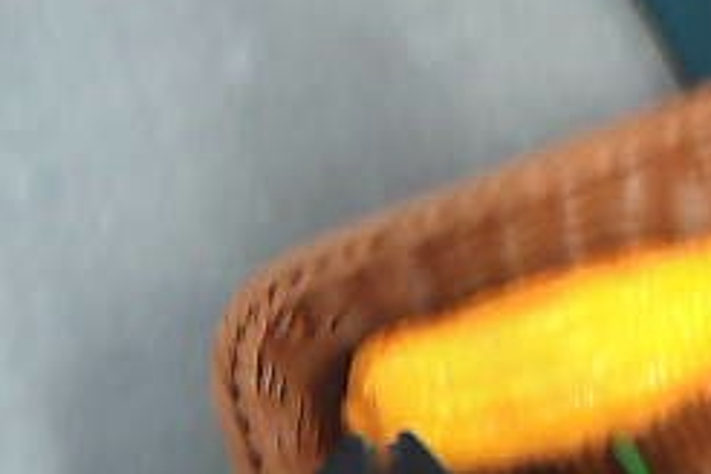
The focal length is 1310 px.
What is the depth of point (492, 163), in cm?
46.3
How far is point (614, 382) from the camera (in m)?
0.357
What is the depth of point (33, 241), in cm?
46.8
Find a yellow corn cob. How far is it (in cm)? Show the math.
Pixel: (565, 362)
Edges: (555, 272), (603, 447)
Size in the image = sqrt((603 - 555)^2 + (447 - 272)^2) = 181 px
Real size ≈ 5.0 cm
Distance from the camera = focal length * real size / size in the image = 1310 * 5.0 / 181 = 36.2 cm
